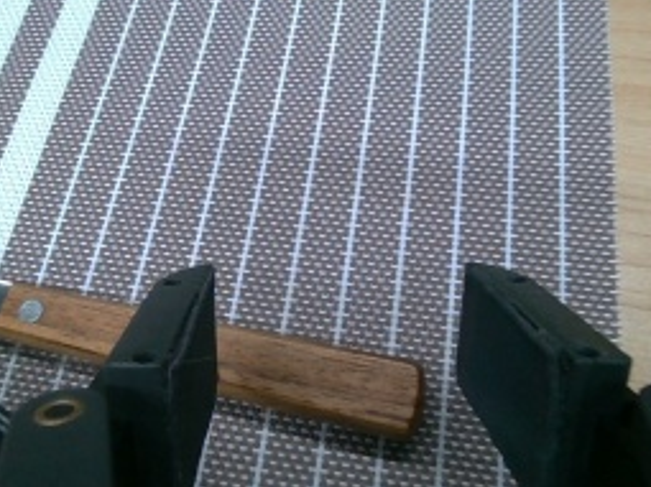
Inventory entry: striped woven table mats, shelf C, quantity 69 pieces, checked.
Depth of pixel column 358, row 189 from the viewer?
14.5 cm.
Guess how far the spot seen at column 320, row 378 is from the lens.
11.7 cm.
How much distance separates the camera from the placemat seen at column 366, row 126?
15.3 cm.
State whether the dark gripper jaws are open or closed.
Open
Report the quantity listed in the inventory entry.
69 pieces
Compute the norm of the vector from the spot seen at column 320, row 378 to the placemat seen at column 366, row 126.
7.2 cm.
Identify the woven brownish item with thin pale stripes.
It is a striped woven placemat.
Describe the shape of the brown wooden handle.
Long, straight bar
